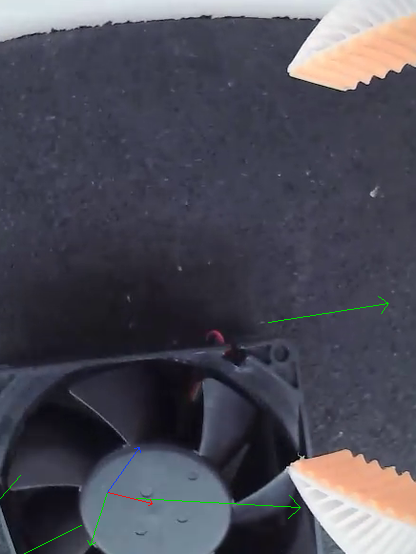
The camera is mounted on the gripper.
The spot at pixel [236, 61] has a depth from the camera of 7.4 inches.
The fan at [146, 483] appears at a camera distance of 5.3 inches.
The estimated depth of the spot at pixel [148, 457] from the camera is 5.3 inches.
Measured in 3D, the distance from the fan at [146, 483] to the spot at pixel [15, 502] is 1.6 inches.
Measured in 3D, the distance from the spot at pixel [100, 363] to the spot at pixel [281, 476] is 2.5 inches.
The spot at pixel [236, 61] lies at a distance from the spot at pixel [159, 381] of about 4.8 inches.
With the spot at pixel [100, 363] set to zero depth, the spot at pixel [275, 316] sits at 1.6 inches.
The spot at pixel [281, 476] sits 5.7 inches from the camera.
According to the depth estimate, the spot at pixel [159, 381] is 5.8 inches from the camera.
